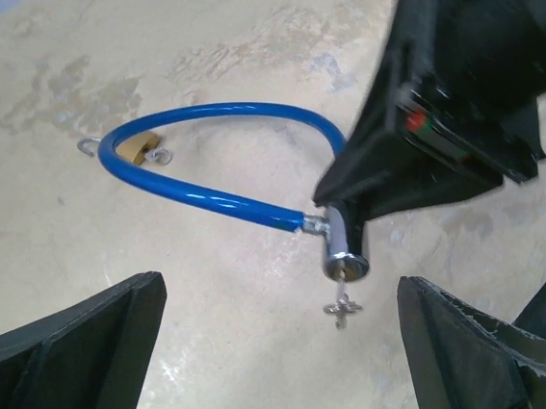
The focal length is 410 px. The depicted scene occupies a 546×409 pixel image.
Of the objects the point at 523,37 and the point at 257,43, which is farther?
the point at 257,43

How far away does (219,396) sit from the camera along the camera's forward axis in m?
0.305

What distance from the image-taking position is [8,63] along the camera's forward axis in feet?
1.758

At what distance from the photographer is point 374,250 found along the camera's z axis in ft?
1.069

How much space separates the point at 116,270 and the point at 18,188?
0.160 m

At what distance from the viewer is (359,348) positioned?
0.971ft

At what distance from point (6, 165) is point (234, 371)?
0.340 meters

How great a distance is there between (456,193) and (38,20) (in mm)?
587

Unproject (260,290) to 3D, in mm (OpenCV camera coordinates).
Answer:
(-10, 69, 333)

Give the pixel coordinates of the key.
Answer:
[341,307]

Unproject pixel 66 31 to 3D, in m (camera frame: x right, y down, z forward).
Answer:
(-0.257, -0.217, 0.540)

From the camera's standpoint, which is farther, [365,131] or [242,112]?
[242,112]

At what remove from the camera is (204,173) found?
1.300 feet

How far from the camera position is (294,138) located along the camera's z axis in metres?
0.391

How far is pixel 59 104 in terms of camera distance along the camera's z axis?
484mm

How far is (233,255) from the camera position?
0.352 metres

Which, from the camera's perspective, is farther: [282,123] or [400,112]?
[282,123]

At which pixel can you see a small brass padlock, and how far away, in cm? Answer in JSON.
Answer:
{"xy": [139, 149], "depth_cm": 41.0}

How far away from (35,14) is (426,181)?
58.6 cm
